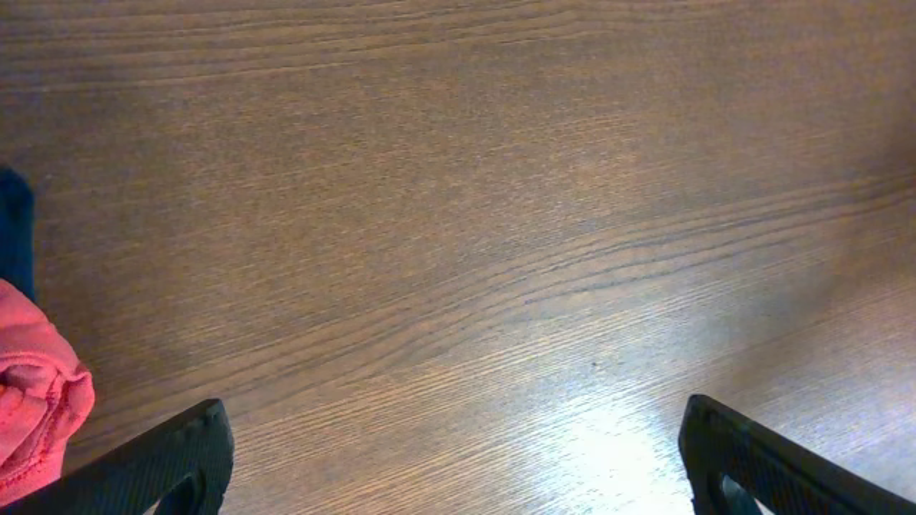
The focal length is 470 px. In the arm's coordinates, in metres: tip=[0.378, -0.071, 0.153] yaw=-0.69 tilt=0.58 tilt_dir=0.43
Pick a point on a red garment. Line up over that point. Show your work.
Red garment: pixel (46, 381)
Spot straight below the gripper: (374, 336)
Offset right in the picture ≈ -0.126 m
Offset up in the picture ≈ -0.009 m
Picture right, in the arm's axes = (cos(yaw), sin(yaw)) = (cos(-0.69), sin(-0.69)) = (0.771, -0.637)
Picture up, in the arm's axes = (-sin(yaw), cos(yaw)) = (0.637, 0.771)
Move = offset right · picture right + offset up · picture up = -0.126 · (0.771, -0.637) + (-0.009) · (0.637, 0.771) = (-0.103, 0.073) m
New position = tip + move = (0.378, -0.071) + (-0.103, 0.073) = (0.275, 0.002) m
Length of the move = √((-0.103)² + 0.073²) = 0.126 m
Lined up to begin with (within 0.02 m)? 0.126 ≥ 0.02, so no
